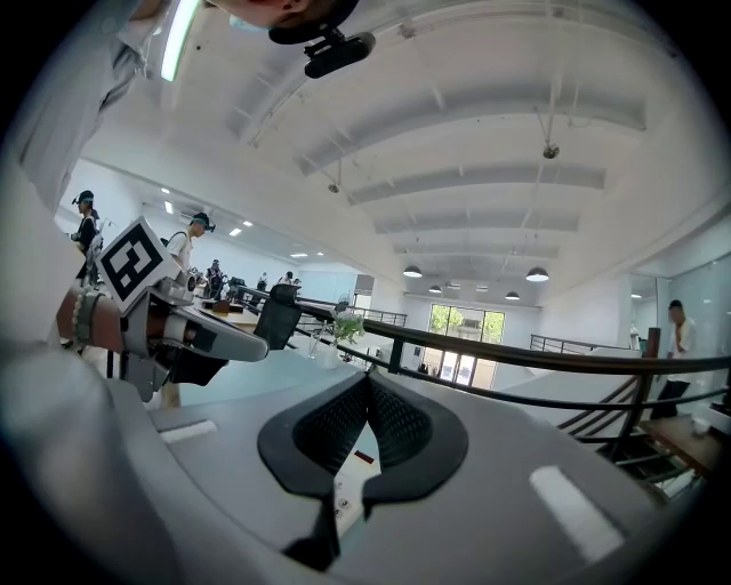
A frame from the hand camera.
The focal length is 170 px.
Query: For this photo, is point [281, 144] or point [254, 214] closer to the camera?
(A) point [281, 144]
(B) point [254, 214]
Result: A
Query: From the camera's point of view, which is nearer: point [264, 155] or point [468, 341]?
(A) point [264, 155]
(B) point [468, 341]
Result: B
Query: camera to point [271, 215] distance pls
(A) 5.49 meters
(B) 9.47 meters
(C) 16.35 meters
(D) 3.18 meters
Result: D
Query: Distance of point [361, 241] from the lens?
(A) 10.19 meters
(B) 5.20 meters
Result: B
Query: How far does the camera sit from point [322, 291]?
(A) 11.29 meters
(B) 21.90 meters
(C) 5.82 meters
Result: C
